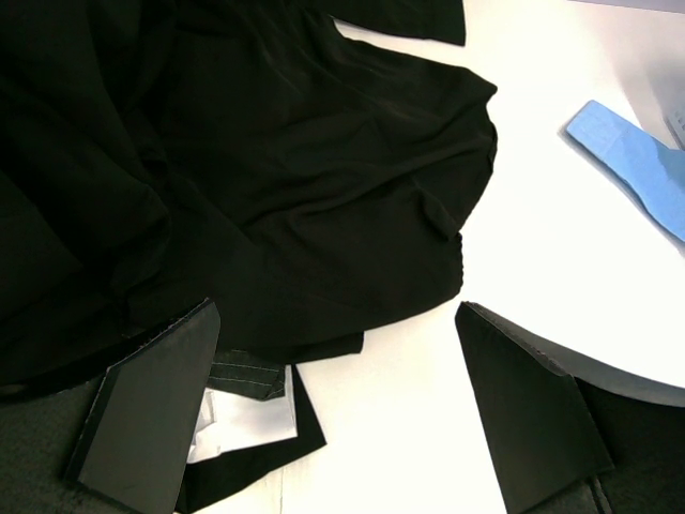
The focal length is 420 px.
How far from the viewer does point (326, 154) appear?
0.38 metres

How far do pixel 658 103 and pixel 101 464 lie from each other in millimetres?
711

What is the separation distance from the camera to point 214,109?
1.157 ft

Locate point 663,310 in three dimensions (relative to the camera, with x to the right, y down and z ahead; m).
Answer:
(0.324, 0.050, 0.419)

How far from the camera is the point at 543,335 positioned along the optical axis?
38.7 centimetres

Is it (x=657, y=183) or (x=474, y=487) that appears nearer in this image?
(x=474, y=487)

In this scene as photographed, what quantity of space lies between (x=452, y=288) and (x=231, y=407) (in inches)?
8.39

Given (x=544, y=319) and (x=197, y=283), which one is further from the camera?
(x=544, y=319)

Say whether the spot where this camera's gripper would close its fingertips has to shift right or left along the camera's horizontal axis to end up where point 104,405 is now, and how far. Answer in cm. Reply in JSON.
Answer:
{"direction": "left", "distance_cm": 4.4}

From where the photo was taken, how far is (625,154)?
49.6 cm

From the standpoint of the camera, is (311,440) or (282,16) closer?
(311,440)

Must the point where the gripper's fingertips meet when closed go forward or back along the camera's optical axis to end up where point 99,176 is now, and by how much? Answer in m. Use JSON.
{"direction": "forward", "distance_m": 0.030}

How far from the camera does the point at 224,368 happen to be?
313 millimetres

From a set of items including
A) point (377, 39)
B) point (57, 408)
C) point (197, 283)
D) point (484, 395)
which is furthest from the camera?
point (377, 39)

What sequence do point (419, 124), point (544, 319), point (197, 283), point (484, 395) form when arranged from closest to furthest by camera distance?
point (484, 395) < point (197, 283) < point (544, 319) < point (419, 124)

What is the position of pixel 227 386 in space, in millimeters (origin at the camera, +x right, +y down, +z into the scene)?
(-87, 94, 312)

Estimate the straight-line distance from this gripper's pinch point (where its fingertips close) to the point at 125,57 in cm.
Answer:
16.8

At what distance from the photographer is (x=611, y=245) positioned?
0.44 meters

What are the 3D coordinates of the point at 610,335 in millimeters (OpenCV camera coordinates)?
(257, 72, 398)

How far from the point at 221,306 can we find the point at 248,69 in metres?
0.23

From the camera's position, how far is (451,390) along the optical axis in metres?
0.35

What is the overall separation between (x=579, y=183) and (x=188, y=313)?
1.568 ft

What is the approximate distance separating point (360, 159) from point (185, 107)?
158mm

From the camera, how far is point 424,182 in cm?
42.0

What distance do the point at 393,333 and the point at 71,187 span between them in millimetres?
265

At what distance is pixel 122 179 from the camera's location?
192mm

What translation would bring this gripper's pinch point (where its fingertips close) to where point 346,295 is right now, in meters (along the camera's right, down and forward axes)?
(0.004, 0.009, 0.201)
